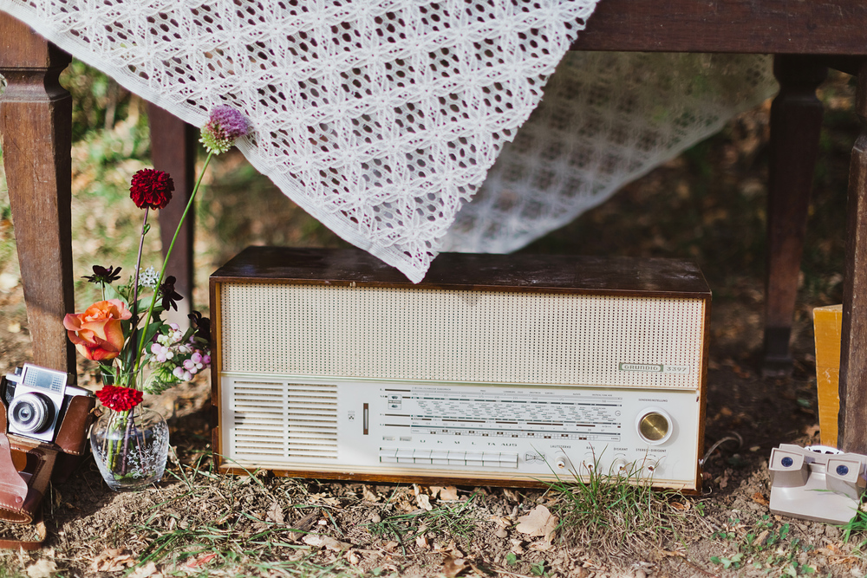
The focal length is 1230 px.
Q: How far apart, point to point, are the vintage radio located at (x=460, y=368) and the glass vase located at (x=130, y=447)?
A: 39.1 centimetres
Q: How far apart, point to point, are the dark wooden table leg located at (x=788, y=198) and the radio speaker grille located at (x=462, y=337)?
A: 59.8 centimetres
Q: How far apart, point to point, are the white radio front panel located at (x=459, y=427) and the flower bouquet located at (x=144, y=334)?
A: 37.1 centimetres
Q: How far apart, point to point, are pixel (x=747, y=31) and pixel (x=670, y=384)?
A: 39.2 centimetres
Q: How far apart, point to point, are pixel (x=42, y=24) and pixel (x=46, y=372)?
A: 38.4 centimetres
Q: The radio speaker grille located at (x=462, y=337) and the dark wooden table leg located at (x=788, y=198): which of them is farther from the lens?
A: the dark wooden table leg
